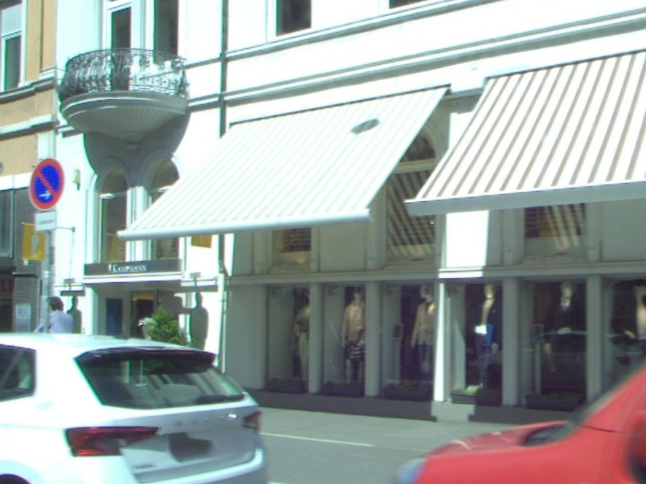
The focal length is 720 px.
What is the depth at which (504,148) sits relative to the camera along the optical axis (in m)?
8.73

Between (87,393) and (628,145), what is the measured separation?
613 centimetres

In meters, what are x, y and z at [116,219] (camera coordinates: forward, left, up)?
(16.30, 4.44, 0.44)

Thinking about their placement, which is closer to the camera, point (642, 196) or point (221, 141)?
point (642, 196)

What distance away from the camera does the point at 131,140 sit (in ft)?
49.6

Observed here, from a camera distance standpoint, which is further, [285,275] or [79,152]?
[79,152]

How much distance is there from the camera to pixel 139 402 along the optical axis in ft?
13.8

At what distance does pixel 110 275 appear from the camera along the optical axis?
15188 millimetres

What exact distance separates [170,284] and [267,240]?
10.3 feet

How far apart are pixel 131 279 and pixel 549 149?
9360 mm

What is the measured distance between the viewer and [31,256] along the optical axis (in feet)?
50.3

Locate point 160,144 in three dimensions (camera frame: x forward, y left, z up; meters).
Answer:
(14.73, 3.14, 1.81)

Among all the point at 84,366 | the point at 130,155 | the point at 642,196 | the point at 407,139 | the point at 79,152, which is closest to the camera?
the point at 84,366

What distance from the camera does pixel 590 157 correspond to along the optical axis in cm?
776

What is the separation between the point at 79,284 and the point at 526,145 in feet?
34.8

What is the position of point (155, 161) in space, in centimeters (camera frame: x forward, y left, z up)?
(1490, 328, 152)

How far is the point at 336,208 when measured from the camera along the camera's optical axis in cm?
921

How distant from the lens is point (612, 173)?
23.9ft

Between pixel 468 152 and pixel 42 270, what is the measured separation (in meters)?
11.2

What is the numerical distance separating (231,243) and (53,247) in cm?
512

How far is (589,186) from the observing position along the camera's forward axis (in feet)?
23.7

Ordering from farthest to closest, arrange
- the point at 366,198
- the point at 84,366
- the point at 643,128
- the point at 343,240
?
the point at 343,240 > the point at 366,198 > the point at 643,128 > the point at 84,366

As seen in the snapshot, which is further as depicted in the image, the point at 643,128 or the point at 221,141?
the point at 221,141
